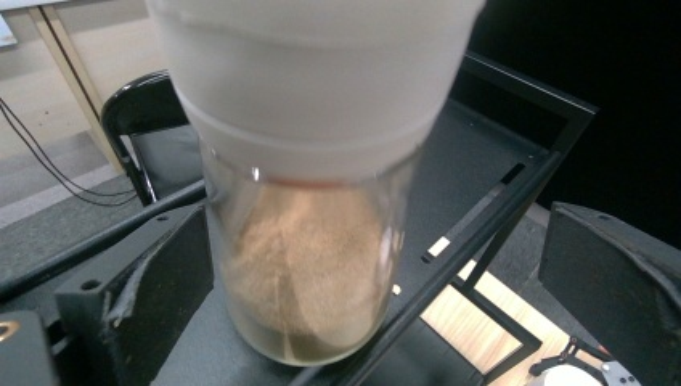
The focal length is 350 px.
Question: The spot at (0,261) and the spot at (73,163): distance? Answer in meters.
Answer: They're about 0.43 metres apart.

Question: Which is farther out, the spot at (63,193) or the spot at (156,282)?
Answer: The spot at (63,193) is more distant.

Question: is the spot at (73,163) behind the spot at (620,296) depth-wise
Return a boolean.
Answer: True

